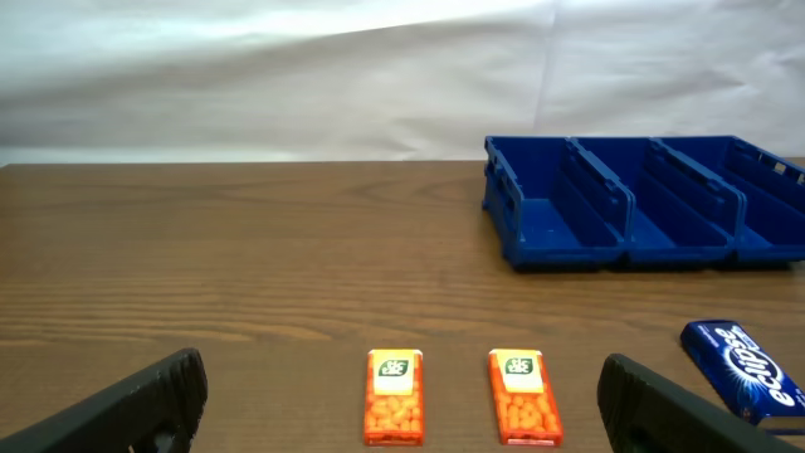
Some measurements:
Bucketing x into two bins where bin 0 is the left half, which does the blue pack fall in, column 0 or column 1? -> column 1
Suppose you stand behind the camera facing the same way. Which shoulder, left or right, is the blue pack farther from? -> left
